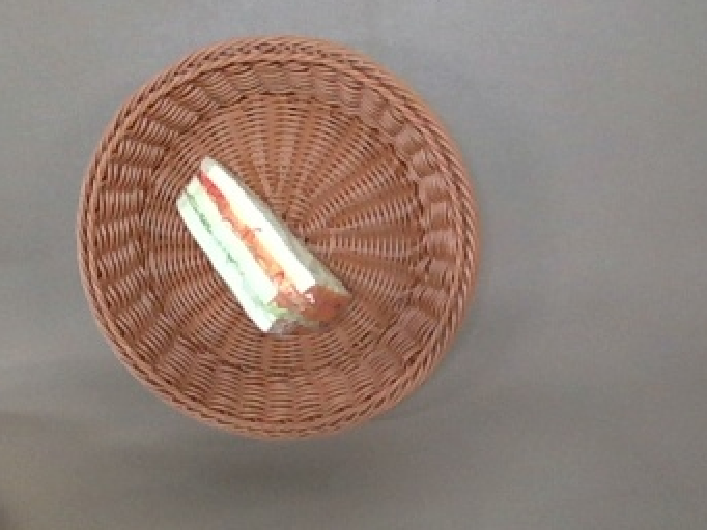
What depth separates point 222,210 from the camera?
56.6 centimetres

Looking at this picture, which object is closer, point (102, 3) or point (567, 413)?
point (102, 3)

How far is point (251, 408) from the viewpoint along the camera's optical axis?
24.38 inches

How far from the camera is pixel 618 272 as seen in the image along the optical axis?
0.642 metres

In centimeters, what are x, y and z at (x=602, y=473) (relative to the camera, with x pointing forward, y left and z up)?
(66.8, -20.9, -17.6)

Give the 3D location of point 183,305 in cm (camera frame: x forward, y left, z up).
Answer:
(63.5, 13.5, -3.3)

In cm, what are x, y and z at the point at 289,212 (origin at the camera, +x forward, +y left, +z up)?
(62.1, 5.0, 3.9)

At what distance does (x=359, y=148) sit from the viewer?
61.4 cm

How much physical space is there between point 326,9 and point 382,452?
0.354 metres

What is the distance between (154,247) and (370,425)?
227 mm

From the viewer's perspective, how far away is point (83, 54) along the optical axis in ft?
2.028

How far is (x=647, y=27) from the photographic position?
2.018ft

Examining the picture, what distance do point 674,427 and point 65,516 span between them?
0.523 meters

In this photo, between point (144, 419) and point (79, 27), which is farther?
point (144, 419)

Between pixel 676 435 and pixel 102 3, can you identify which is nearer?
pixel 102 3

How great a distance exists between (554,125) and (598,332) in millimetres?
168

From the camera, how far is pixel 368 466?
66.8 centimetres

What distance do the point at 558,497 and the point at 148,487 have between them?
1.148 ft

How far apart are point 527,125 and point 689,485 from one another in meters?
0.331

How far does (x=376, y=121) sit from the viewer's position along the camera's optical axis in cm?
59.7

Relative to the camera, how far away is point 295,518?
26.58 inches
